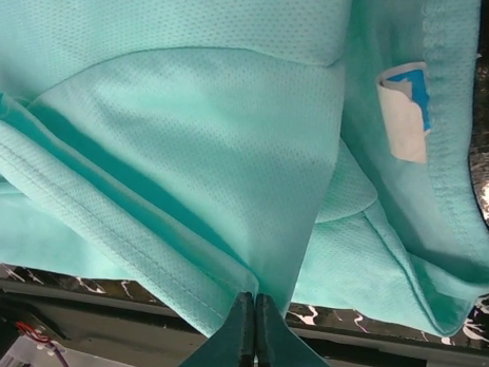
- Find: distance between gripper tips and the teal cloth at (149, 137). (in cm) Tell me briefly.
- 7.4cm away.
